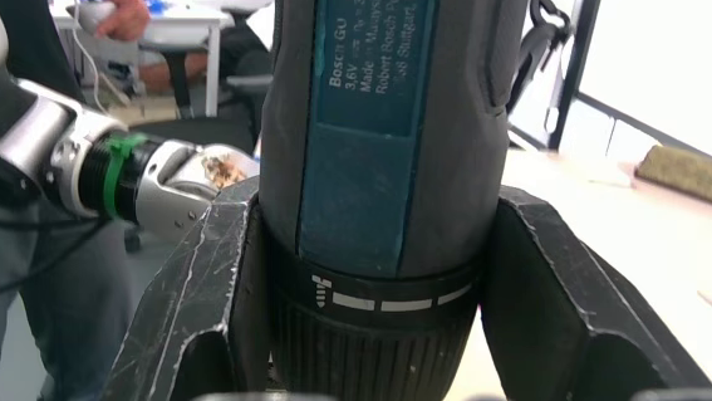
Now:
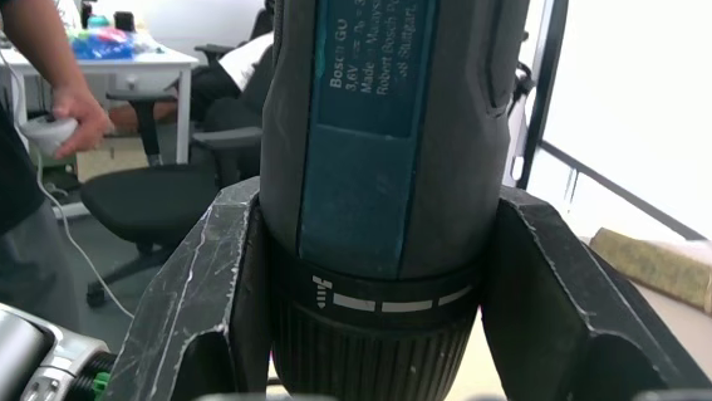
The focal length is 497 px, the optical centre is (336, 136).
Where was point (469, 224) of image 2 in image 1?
on the gripper
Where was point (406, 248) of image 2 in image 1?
on the gripper
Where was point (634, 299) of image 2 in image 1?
on the gripper
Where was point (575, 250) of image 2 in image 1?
on the gripper
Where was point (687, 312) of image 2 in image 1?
out of view
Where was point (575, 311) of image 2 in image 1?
on the gripper
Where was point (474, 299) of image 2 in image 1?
on the gripper
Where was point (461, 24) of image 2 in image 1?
on the gripper
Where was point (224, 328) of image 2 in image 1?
on the gripper
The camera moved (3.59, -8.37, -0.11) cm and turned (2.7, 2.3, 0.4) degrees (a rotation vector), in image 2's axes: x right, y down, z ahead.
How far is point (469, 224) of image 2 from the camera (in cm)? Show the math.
In image 1: it moves with the camera, so can't triangulate
Estimated depth ≈ 7.0 cm
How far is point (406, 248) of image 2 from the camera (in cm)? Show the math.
In image 1: it moves with the camera, so can't triangulate
Estimated depth ≈ 6.7 cm
